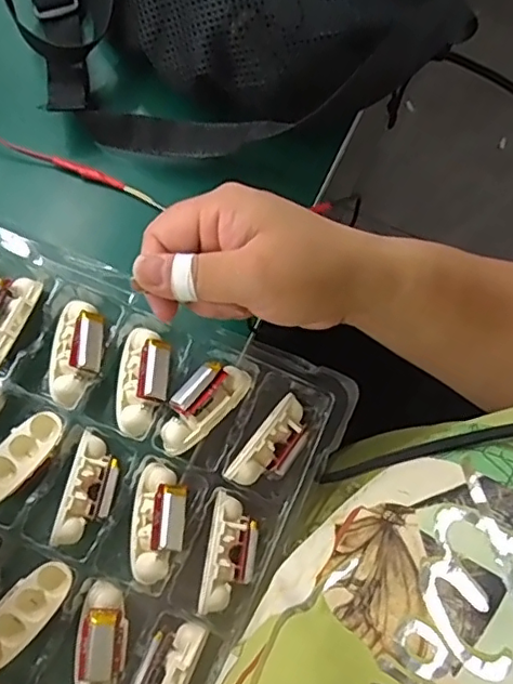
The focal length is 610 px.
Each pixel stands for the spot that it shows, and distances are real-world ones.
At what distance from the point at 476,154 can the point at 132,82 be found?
3.039 feet

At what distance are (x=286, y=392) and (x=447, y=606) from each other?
0.564 feet

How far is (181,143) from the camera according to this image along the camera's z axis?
1.334ft

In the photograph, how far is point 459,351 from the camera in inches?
13.54

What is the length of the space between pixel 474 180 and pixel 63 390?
108.5 centimetres

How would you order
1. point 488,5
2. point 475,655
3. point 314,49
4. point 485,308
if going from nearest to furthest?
point 475,655 → point 485,308 → point 314,49 → point 488,5

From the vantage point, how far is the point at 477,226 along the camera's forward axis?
1313 millimetres

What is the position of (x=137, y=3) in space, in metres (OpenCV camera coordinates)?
(-0.074, -0.210, 0.391)

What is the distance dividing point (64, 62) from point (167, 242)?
197mm

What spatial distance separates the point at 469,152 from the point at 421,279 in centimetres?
98.5

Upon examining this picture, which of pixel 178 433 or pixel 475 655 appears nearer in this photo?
pixel 475 655

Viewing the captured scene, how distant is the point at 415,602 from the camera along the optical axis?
237mm

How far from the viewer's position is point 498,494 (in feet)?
0.79

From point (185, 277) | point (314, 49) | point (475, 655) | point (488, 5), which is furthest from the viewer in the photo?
point (488, 5)

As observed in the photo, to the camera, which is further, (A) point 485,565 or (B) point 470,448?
(B) point 470,448

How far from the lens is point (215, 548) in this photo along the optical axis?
33.1 cm

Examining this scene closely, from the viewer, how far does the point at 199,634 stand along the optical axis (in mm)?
322

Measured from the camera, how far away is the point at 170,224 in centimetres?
30.5

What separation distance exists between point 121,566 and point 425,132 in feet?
3.59

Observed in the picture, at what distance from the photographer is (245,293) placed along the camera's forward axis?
287mm

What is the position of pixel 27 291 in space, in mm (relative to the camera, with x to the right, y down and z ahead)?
(-138, -30, 369)

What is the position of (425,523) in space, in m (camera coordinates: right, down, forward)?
(0.069, 0.074, 0.250)

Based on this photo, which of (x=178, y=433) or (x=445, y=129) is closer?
(x=178, y=433)
